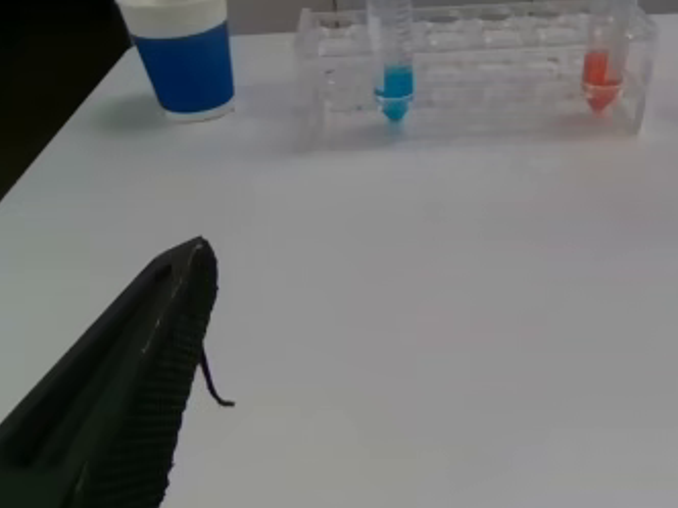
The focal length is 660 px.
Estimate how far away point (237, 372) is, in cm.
30.7
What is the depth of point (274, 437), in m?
0.278
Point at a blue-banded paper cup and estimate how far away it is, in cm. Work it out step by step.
Location: (174, 5)
Opposite edges: (139, 50), (226, 44)
Size in the image = √((226 − 139)² + (50 − 44)²) = 87 px
Real size ≈ 6.2 cm
Distance from the camera = focal length × real size / size in the image = 660 × 6.2 / 87 = 47.0 cm
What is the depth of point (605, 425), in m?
0.275
